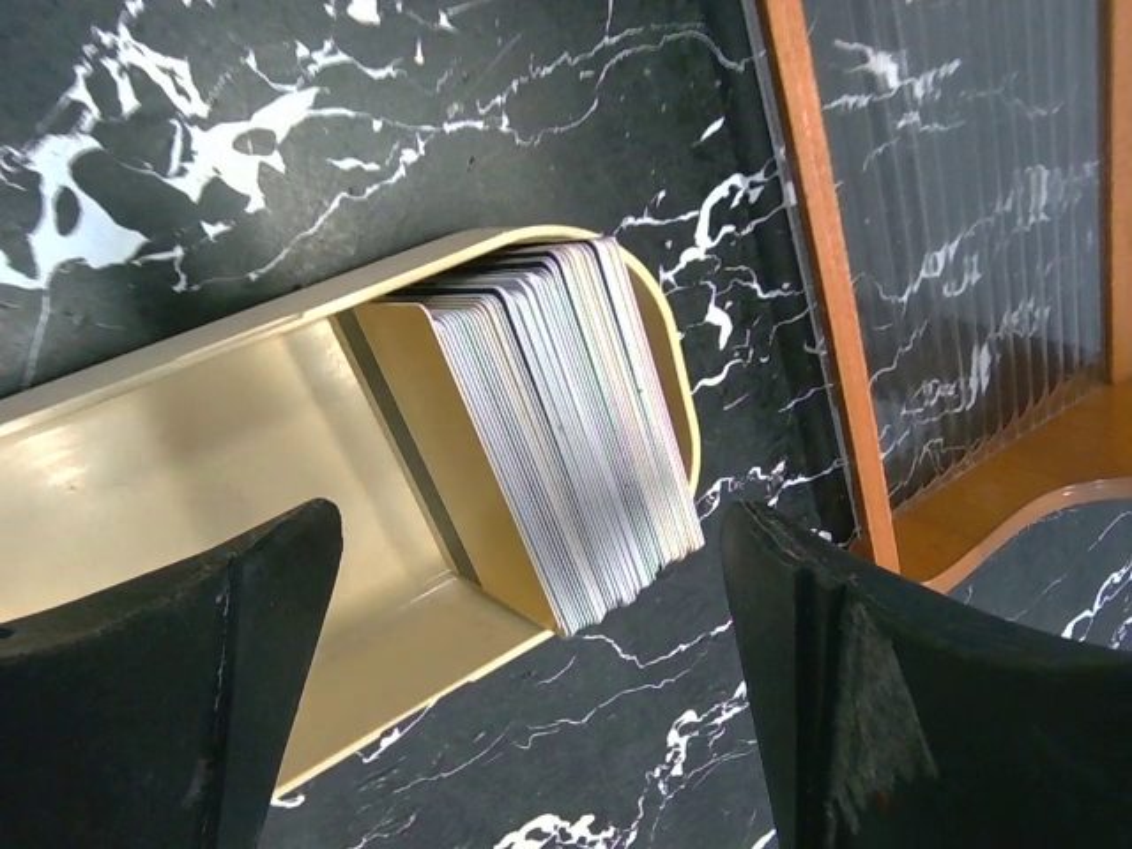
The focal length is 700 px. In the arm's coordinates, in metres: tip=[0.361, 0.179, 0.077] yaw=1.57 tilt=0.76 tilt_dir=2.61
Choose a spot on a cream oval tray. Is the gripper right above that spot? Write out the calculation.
Cream oval tray: pixel (154, 451)
Where the gripper would land: (521, 503)
Error right in the picture: about -0.073 m
Error up in the picture: about 0.006 m
Picture right, in the arm's axes = (cos(yaw), sin(yaw)) = (cos(1.57), sin(1.57)) = (0.001, 1.000)
Picture up, in the arm's axes = (-sin(yaw), cos(yaw)) = (-1.000, 0.001)
Move = error right * picture right + error up * picture up = -0.073 * (0.001, 1.000) + 0.006 * (-1.000, 0.001) = (-0.006, -0.073) m
New position = tip + move = (0.361, 0.179) + (-0.006, -0.073) = (0.355, 0.106) m
Distance to move = sqrt((-0.006)^2 + (-0.073)^2) = 0.073 m
Lined up (within 0.02 m)? 0.073 >= 0.02, so no
